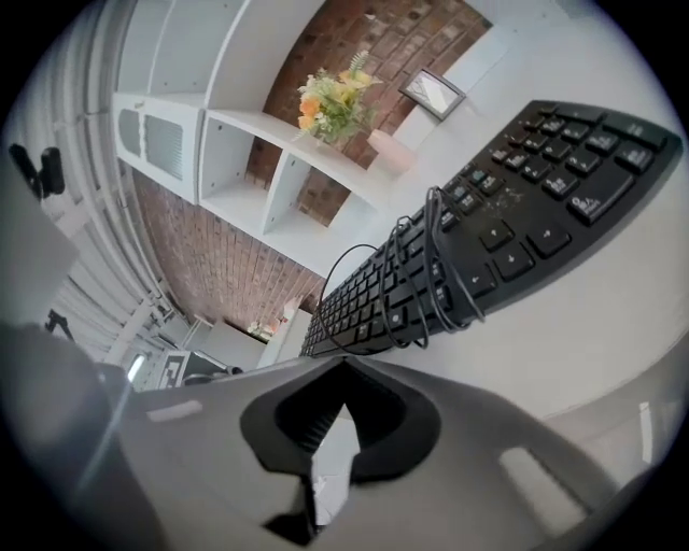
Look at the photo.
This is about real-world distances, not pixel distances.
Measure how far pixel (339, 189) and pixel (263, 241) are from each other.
My estimate is 13.8 inches.
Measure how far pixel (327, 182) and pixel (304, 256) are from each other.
My estimate is 12.7 inches.
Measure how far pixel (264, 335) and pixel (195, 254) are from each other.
My estimate is 41.9 inches.
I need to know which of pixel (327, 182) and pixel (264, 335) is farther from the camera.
The more distant is pixel (264, 335).
